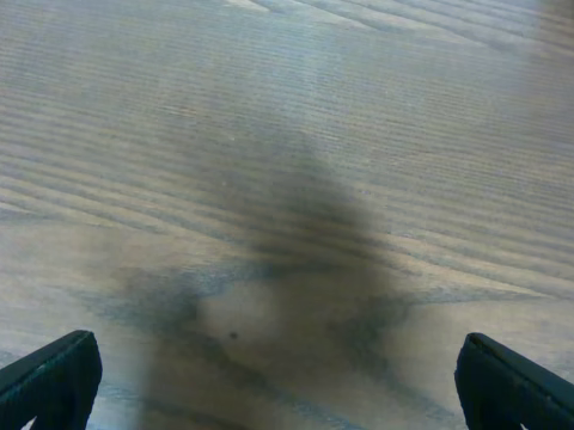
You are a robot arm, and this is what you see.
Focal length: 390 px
Please verify whether the lens is less than 30 centimetres from the surface at (x=267, y=387).
Yes
Depth of the surface at (x=158, y=293) from the viewer in cm? No need to be exact. Spell it out.
Eighteen centimetres
Is the surface at (x=438, y=352) or the surface at (x=98, y=65) the nearer one?
The surface at (x=438, y=352)
Is it more than 12 centimetres from the camera to the surface at (x=190, y=182)?
Yes
Identify the one closer to the camera: the surface at (x=215, y=406) or the surface at (x=153, y=147).
The surface at (x=215, y=406)
What's the as-the-crow-flies distance from the surface at (x=98, y=65) to the surface at (x=190, y=182) in cm? No need to be exact. Spell it out.
Ten centimetres
